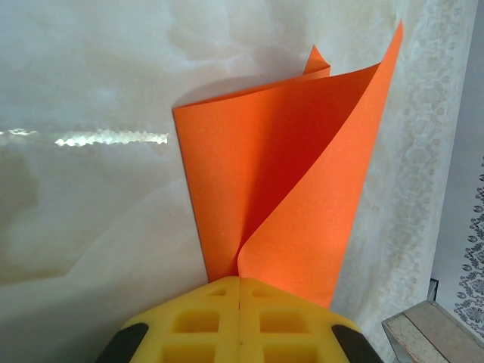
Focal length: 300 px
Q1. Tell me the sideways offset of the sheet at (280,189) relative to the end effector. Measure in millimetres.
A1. 12 millimetres to the right, roughly.

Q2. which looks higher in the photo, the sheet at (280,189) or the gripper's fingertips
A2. In the photo, the sheet at (280,189) appears higher than the gripper's fingertips.

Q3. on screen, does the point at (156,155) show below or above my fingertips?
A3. The point at (156,155) appears above the fingertips in the camera image.

